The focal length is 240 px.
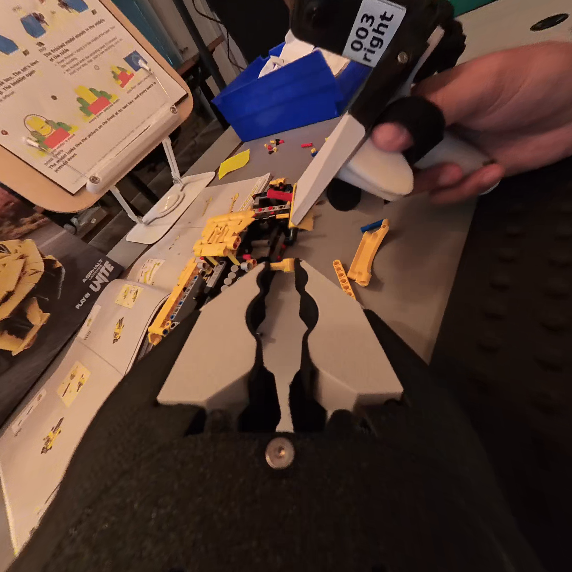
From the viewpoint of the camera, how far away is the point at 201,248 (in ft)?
0.800

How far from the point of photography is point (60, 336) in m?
0.389

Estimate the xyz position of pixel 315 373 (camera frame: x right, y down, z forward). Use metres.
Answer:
(0.009, 0.026, 0.071)

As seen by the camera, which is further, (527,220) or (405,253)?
(405,253)

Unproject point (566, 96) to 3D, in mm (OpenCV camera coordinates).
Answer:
(152, -103, 130)

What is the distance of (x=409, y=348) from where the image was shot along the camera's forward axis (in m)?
0.079

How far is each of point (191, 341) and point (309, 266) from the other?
0.068 metres

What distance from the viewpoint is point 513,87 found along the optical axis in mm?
129

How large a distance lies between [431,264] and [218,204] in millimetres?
374

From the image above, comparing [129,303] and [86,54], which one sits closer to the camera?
[129,303]

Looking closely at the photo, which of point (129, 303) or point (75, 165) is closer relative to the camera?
point (129, 303)

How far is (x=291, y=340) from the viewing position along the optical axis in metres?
0.215

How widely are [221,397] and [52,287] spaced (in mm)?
474

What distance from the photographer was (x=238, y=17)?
105.3cm

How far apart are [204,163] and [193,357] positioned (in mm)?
692

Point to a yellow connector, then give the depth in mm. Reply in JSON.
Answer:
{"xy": [282, 265], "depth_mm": 153}

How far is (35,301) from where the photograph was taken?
0.364 meters

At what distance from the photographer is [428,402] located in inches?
2.48
